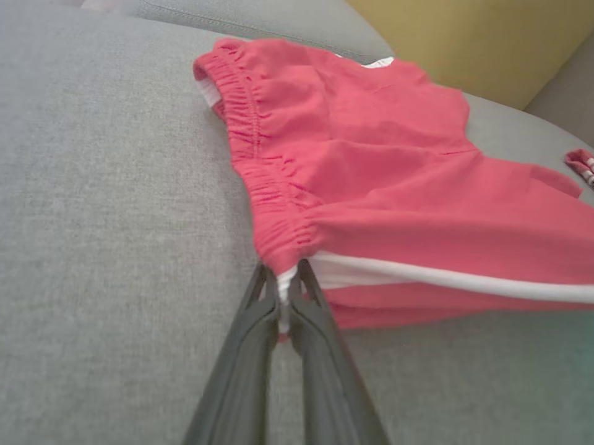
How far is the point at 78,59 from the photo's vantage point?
21.5 centimetres

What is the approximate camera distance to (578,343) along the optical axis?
19.5 cm

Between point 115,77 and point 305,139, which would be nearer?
point 305,139

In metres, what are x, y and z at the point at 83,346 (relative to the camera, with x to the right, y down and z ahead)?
(-0.080, 0.046, 0.105)

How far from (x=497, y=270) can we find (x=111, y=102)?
0.785 feet

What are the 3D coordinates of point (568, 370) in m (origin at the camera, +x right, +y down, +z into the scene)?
(0.167, 0.091, 0.181)

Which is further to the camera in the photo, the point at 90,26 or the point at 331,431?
the point at 90,26

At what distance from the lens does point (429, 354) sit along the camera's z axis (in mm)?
153

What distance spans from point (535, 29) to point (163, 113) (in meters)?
0.74

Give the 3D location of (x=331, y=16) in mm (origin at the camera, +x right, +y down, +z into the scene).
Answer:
(71, -427, 637)

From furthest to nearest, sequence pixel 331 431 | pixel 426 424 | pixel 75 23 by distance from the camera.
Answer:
pixel 75 23
pixel 426 424
pixel 331 431

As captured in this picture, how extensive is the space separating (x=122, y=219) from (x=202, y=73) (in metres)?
0.11

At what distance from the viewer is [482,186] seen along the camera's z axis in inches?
8.47

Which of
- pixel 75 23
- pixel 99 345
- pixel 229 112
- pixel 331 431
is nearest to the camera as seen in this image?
pixel 331 431

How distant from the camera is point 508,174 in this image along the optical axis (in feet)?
0.79

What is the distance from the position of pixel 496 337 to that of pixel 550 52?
75.0cm

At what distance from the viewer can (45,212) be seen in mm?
130

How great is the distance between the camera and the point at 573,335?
0.648 ft

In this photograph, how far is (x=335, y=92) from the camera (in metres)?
0.26

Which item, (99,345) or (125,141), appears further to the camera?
(125,141)

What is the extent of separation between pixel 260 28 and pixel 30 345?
1.894ft

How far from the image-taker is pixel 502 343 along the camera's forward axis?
0.568ft

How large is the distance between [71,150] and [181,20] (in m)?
0.44
